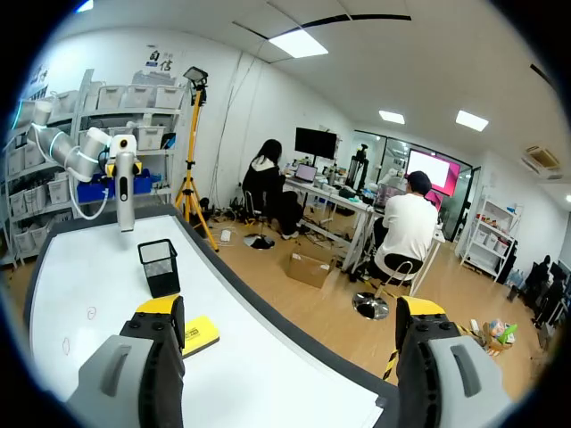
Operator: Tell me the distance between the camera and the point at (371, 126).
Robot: 4.90m.
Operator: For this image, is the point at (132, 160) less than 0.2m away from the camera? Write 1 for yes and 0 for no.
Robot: 0
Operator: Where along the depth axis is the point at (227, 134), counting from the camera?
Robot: 2.49m.
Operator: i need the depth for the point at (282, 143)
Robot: 3.39m.
